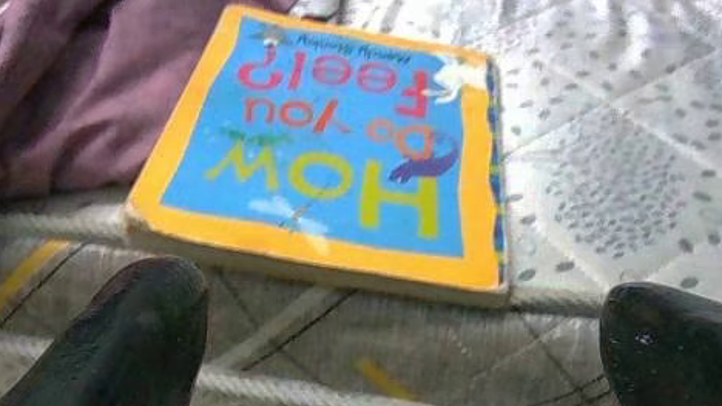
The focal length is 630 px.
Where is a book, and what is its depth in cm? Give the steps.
Position in the image: (332, 150)
Edges: (168, 120), (502, 182)
Size in the image = sqrt((502 - 168)^2 + (182 - 120)^2) = 340 px
Real size ≈ 16.6 cm
Distance = focal length * real size / size in the image = 630 * 16.6 / 340 = 30.8 cm
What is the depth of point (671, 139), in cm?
33.5
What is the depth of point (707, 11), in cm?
41.6
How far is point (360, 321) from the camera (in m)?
0.29
